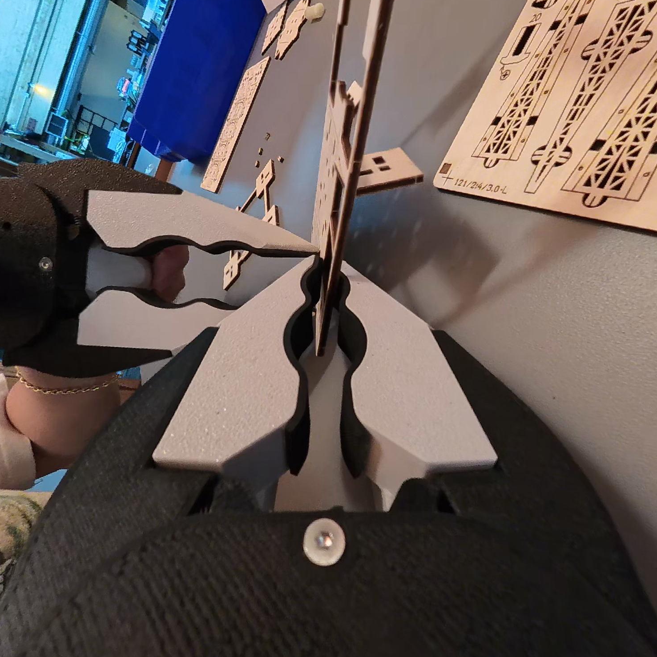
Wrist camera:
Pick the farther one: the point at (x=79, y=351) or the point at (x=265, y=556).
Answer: The point at (x=79, y=351).
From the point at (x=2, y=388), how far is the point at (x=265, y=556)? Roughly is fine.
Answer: 17in.
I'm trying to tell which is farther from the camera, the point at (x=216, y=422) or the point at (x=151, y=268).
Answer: The point at (x=151, y=268).
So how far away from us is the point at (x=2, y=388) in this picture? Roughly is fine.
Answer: 14in.
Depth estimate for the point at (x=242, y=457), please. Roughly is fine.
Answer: 3in.
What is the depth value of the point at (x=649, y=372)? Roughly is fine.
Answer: 3in.
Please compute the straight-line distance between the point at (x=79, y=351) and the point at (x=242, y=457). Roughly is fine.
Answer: 5in.
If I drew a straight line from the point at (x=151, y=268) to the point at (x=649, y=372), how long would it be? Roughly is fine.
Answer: 8in.
